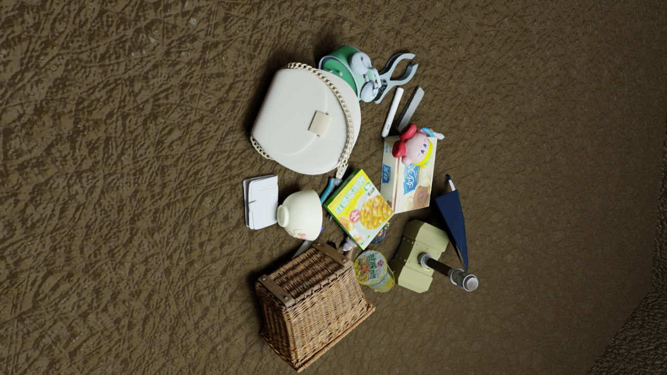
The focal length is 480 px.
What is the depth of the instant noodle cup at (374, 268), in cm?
131.3
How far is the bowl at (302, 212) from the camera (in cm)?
107.5
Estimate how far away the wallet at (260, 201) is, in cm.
105.5
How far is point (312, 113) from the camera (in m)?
0.945
